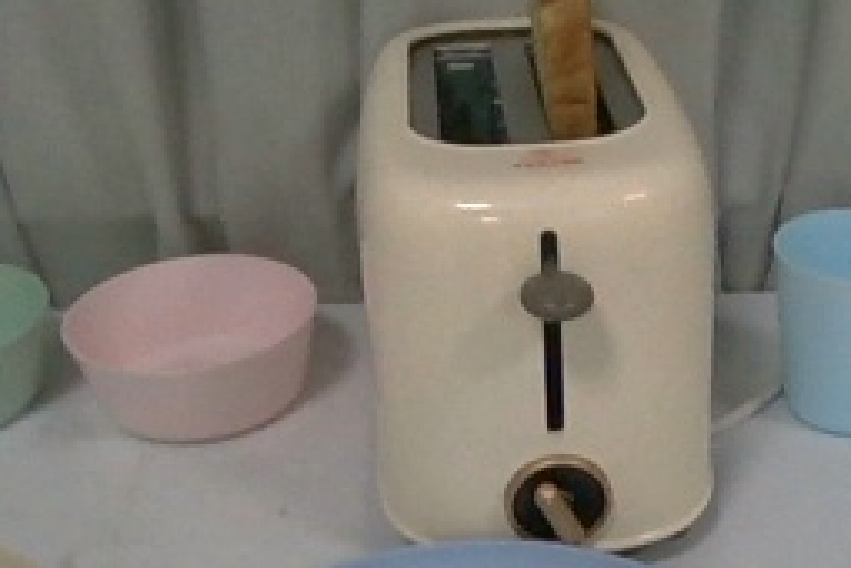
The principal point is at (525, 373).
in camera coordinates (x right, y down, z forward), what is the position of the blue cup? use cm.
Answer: (13.5, -3.9, 56.2)
